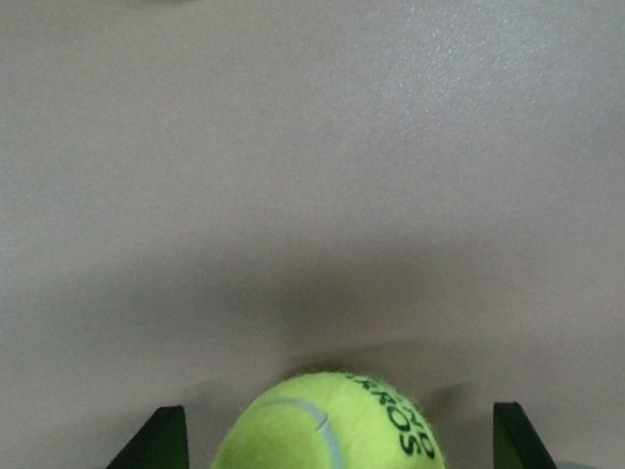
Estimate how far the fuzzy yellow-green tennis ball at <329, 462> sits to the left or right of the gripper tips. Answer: Estimate: 0.1 cm left.
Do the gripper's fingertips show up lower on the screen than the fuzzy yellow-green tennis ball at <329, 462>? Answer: No.
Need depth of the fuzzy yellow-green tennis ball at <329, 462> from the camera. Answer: I'd estimate 13.2 cm.
